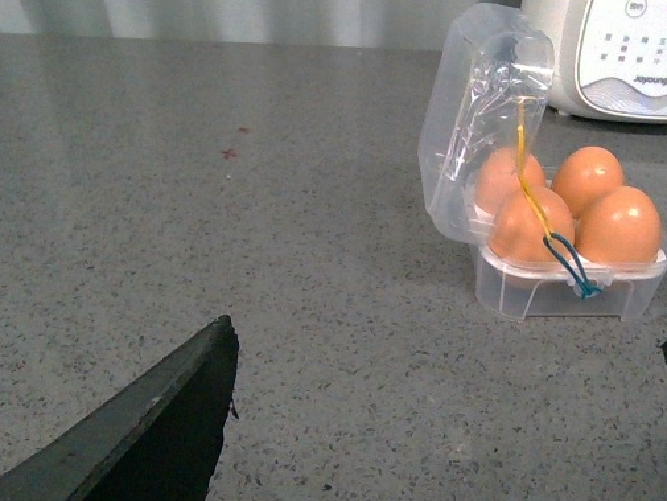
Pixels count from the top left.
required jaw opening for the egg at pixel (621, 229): 0.04 m
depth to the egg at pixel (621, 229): 0.25 m
